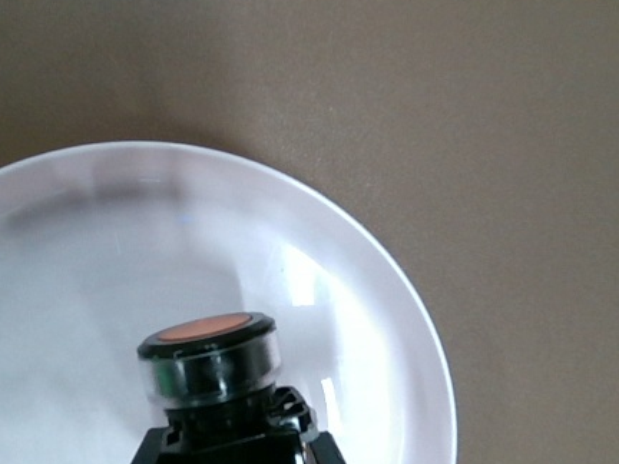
### Work out how far the orange switch near <219, 404> is from the camera's viewpoint.
a: 0.03 meters
b: 0.12 meters
c: 0.06 meters
d: 0.01 meters
b

### Is the camera more than 0.09 meters away from the spot at <374, 7>?
a: No
b: Yes
b

### Say the depth of the white plate near <376, 298>.
a: 0.17 meters
b: 0.25 meters
a

### Estimate how far from the lens the spot at <5, 129> is.
a: 0.16 meters
b: 0.27 meters
c: 0.47 meters
a

### Depth reading at the spot at <605, 139>?
a: 0.19 meters
b: 0.12 meters
a

